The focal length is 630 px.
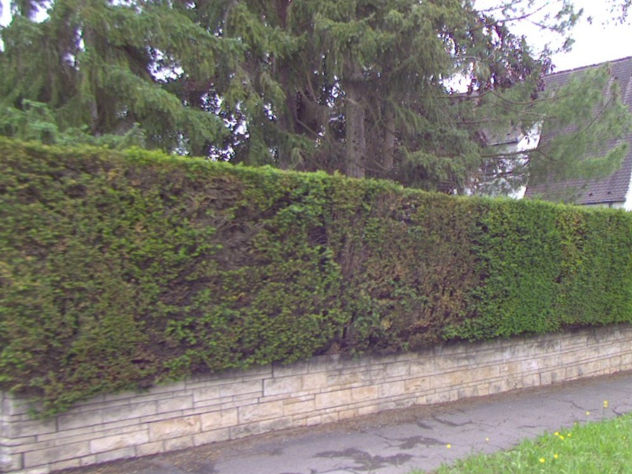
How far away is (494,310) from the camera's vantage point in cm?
720

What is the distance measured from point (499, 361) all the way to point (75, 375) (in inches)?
202

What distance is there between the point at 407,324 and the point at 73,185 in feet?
11.3

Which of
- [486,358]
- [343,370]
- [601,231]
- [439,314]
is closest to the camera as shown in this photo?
[343,370]

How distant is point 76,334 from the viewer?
472cm

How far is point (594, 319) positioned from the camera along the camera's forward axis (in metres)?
8.53

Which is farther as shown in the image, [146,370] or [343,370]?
[343,370]

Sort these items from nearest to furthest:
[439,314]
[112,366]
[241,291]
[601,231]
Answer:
[112,366]
[241,291]
[439,314]
[601,231]

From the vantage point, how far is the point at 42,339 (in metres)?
4.50

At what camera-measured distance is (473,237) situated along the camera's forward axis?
6956 mm

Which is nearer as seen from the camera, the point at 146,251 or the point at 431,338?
the point at 146,251

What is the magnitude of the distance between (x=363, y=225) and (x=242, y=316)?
4.92ft

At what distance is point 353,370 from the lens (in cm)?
633

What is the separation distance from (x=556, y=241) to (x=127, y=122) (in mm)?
5185

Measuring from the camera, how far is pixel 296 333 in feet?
18.5

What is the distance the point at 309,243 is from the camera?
5714 millimetres

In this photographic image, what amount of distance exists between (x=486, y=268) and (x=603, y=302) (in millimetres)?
2596

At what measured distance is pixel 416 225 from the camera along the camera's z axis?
647cm

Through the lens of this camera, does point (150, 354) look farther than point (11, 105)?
No

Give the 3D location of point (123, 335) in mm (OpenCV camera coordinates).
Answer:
(-1403, 707, 4771)

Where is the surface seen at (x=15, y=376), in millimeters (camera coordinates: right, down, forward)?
(-2019, 916, 4446)

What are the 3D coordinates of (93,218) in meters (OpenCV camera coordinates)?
(-1.55, -0.12, 4.63)

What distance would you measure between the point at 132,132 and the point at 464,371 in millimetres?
4479
